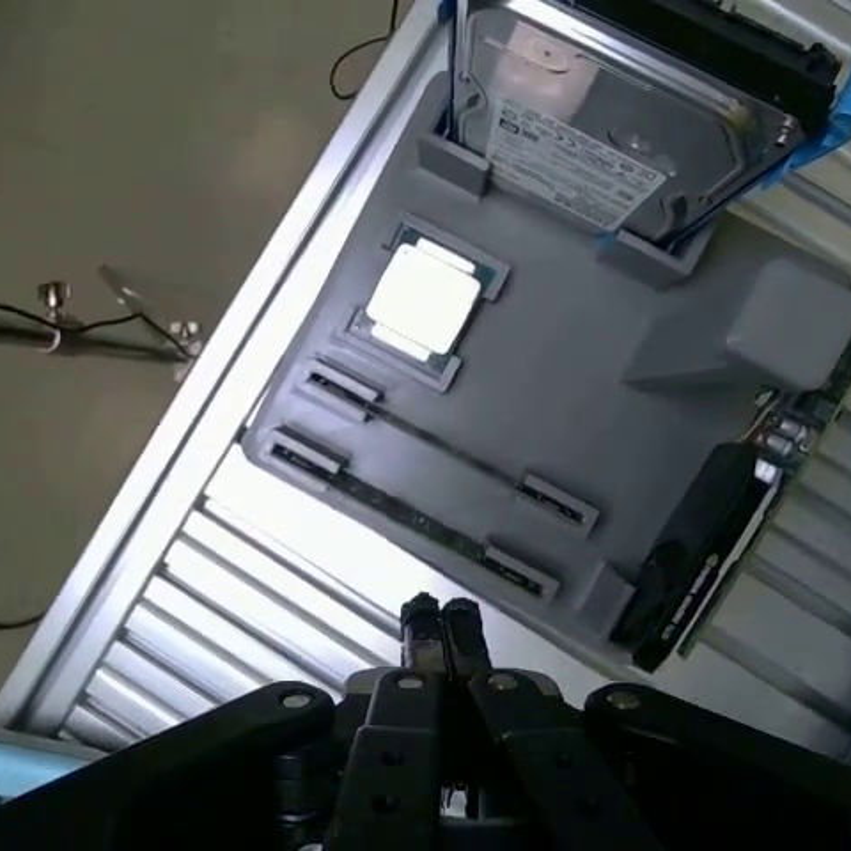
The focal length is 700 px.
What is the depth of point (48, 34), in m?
1.247
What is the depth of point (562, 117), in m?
0.222
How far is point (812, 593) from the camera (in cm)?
32.7
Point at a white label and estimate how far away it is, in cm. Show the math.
Position in the image: (541, 155)
Edge pixels: (492, 130), (639, 205)
Apparent span = sqrt((639 - 492)^2 + (205 - 130)^2) = 165 px
True span ≈ 6.1 cm
Distance = focal length * true span / apparent span = 700 * 6.1 / 165 = 25.9 cm
